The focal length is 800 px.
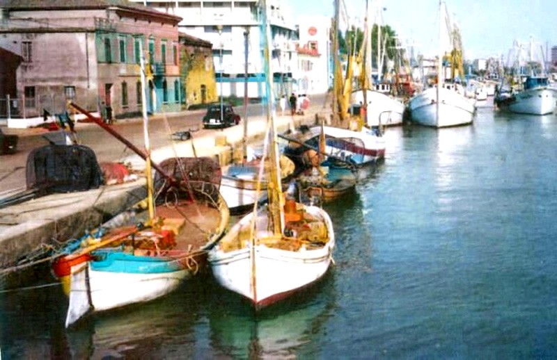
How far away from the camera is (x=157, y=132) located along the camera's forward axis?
41.5 m

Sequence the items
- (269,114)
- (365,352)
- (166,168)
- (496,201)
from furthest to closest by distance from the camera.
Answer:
(496,201) > (166,168) > (269,114) > (365,352)

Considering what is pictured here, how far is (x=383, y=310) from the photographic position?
1609cm

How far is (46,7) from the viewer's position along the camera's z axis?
48.2 metres

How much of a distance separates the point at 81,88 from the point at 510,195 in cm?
2755

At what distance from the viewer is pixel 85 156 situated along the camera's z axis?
22688 mm

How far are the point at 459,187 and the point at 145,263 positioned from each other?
61.5 feet

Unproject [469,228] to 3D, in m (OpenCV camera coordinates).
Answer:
(5.68, 1.44, 23.67)

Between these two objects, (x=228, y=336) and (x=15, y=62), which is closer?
(x=228, y=336)

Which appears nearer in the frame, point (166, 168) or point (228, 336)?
point (228, 336)

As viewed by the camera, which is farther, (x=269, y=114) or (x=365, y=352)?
(x=269, y=114)

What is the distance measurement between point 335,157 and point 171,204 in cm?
1223

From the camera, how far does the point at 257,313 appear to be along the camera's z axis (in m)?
15.5

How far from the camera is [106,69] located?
4797 centimetres

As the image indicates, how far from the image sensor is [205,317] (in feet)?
51.8

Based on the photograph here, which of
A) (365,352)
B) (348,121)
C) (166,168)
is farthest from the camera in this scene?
(348,121)

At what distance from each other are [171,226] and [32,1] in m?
35.3

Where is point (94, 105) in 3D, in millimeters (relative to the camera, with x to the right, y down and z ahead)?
(-10932, -4443, 47312)

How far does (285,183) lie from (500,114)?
185 ft

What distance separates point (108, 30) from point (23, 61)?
5.31 m

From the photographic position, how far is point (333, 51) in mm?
39031

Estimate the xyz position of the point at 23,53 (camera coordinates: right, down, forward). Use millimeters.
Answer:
(-15098, -7518, 47156)

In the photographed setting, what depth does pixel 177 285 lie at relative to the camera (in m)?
16.6
